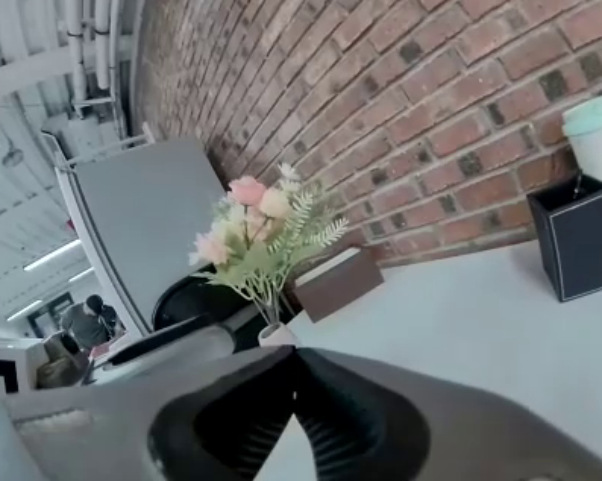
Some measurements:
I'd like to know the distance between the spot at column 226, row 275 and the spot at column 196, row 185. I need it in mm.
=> 701 millimeters
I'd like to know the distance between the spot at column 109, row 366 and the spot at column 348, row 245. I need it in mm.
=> 629 millimeters
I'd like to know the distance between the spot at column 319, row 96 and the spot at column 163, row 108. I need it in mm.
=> 1181 millimeters
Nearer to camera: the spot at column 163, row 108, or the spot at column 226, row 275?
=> the spot at column 226, row 275
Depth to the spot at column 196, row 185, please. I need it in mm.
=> 828 millimeters
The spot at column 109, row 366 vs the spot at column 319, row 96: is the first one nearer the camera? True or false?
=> true
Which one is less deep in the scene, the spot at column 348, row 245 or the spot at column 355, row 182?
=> the spot at column 355, row 182
